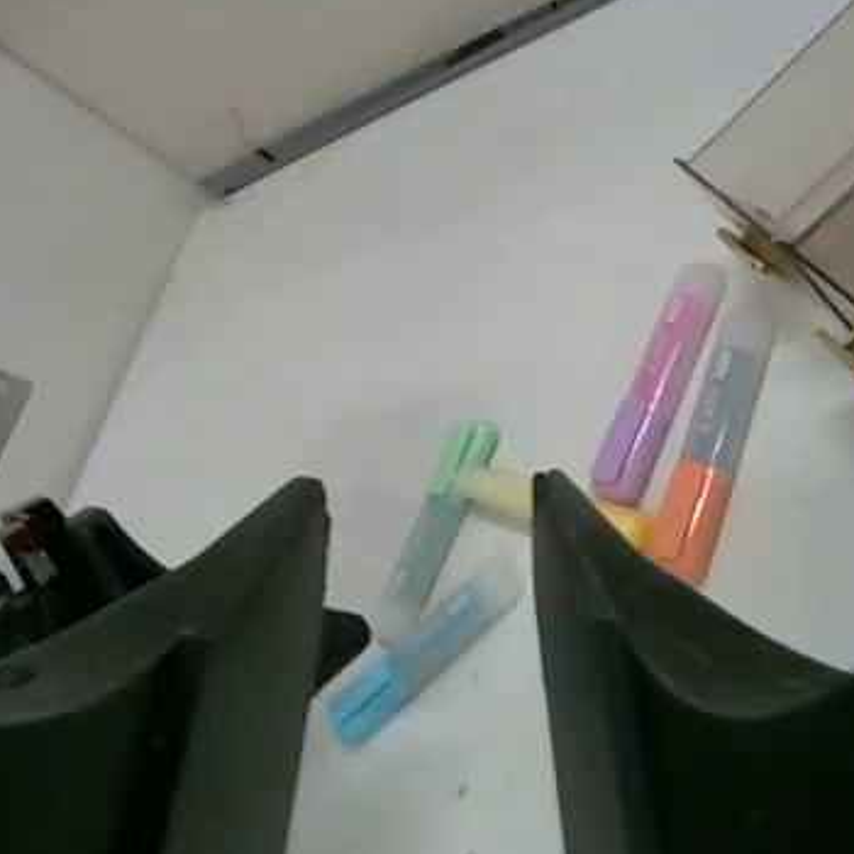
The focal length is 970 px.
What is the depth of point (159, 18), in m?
0.814
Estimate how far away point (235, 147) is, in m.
0.946
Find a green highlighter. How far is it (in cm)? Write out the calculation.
Position in the image: (472, 440)
Edge pixels: (381, 643), (480, 423)
Apparent size = √((480 - 381)² + (643 - 423)²) = 241 px
Real size ≈ 11.9 cm
Distance from the camera = focal length · real size / apparent size = 970 · 11.9 / 241 = 47.9 cm
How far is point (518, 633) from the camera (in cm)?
42.1
